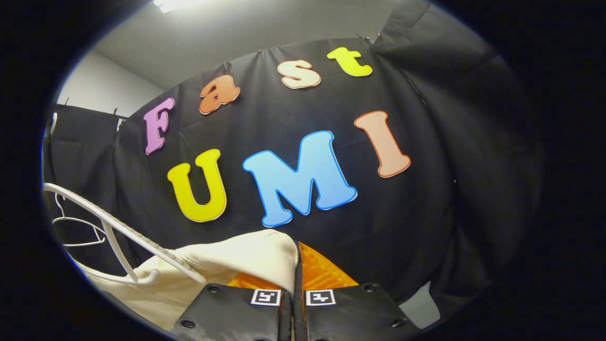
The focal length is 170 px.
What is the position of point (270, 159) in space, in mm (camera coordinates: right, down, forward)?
(-115, -43, 590)

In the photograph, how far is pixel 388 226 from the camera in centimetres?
55.9

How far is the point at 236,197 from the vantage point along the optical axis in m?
0.576

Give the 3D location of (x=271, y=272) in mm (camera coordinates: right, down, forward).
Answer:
(-19, 73, 85)

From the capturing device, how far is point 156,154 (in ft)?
1.922

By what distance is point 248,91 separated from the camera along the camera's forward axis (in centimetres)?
63.7

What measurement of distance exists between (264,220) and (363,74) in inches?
33.35

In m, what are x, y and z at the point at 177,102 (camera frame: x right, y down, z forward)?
(-0.659, -0.417, 0.630)

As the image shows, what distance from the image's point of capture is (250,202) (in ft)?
1.883

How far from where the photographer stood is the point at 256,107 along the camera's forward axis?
2.045 ft

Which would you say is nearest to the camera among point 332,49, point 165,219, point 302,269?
point 302,269

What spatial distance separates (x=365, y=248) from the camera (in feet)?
1.803

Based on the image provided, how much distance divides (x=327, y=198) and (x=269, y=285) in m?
0.501

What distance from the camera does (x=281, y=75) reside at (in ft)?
2.124

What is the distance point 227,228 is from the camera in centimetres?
55.4

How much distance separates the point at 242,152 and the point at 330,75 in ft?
1.799

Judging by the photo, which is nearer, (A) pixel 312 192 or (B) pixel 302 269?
(B) pixel 302 269

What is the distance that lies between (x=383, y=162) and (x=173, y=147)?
0.906m

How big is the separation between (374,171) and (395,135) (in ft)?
0.658

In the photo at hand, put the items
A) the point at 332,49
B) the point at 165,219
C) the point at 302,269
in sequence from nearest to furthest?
1. the point at 302,269
2. the point at 165,219
3. the point at 332,49

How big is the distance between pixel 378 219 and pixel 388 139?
351mm
